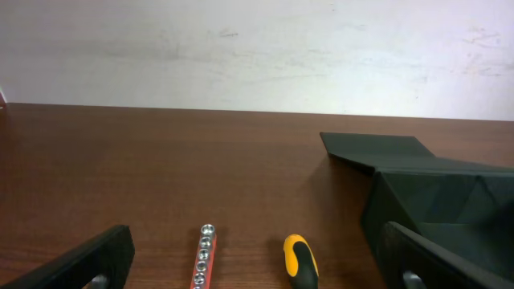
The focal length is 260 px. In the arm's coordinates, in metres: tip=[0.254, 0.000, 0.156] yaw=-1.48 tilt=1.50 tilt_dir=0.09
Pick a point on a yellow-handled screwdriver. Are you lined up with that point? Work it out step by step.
Yellow-handled screwdriver: pixel (300, 262)
Going straight down, the gripper lands: below the picture
Offset right in the picture ~ 0.050 m
Offset up in the picture ~ 0.092 m
Picture right, in the arm's axes = (cos(yaw), sin(yaw)) = (cos(-1.48), sin(-1.48)) = (0.091, -0.996)
Picture up, in the arm's axes = (-sin(yaw), cos(yaw)) = (0.996, 0.091)
Move = offset right * picture right + offset up * picture up = 0.050 * (0.091, -0.996) + 0.092 * (0.996, 0.091) = (0.096, -0.041) m
New position = tip + move = (0.254, 0.000) + (0.096, -0.041) = (0.350, -0.041) m
Length of the move = sqrt(0.096**2 + (-0.041)**2) = 0.104 m
Lined up (within 0.02 m)? 0.104 >= 0.02, so no
